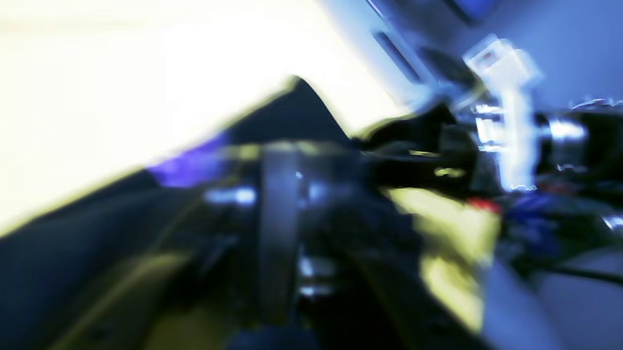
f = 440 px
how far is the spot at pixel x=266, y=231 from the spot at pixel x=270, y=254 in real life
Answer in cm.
0.5cm
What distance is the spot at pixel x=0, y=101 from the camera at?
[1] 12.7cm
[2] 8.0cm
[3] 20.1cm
[3]
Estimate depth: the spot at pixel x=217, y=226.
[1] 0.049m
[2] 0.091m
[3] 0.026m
[2]
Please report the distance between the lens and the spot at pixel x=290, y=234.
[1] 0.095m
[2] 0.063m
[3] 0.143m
[1]
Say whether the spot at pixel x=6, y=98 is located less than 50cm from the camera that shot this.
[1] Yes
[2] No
[1]
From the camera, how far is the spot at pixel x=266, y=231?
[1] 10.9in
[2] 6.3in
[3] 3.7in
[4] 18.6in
[3]
